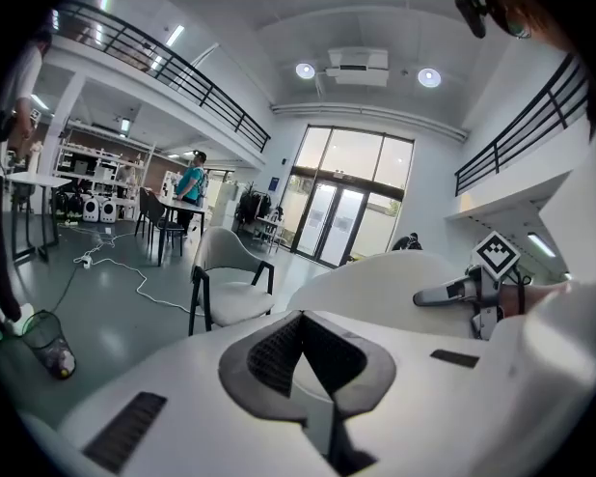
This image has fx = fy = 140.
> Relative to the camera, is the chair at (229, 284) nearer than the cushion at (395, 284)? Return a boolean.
false
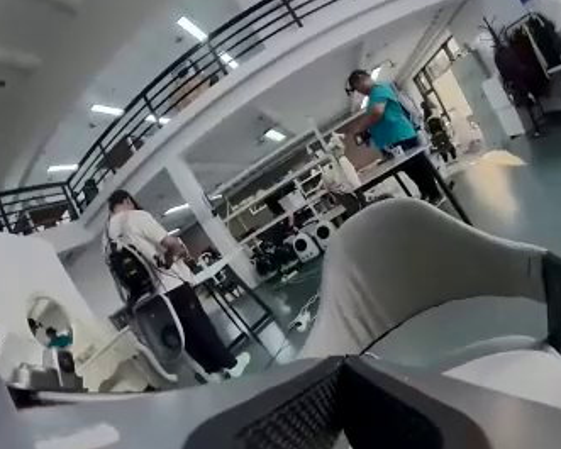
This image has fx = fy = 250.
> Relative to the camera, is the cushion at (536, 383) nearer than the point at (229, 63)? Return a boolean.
true
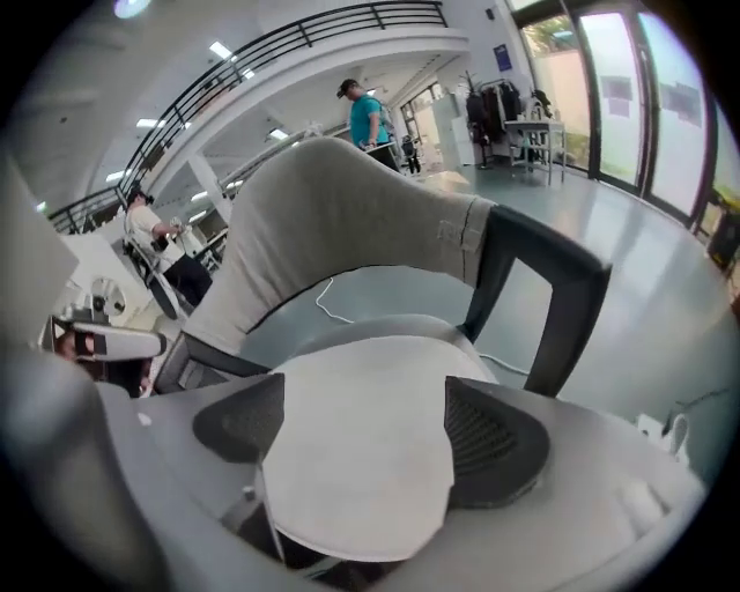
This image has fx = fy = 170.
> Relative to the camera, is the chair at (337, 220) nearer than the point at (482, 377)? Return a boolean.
false
